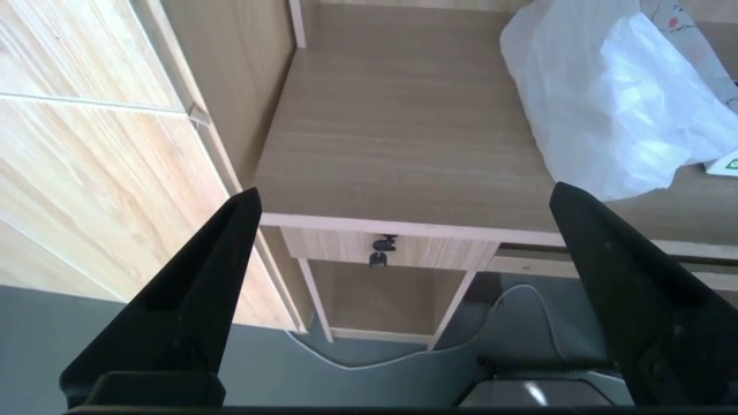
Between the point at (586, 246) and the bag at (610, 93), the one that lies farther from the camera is the bag at (610, 93).
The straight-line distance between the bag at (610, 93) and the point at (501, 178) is 157 mm.
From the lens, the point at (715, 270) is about 537 mm away.
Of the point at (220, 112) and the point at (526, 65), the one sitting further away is the point at (526, 65).
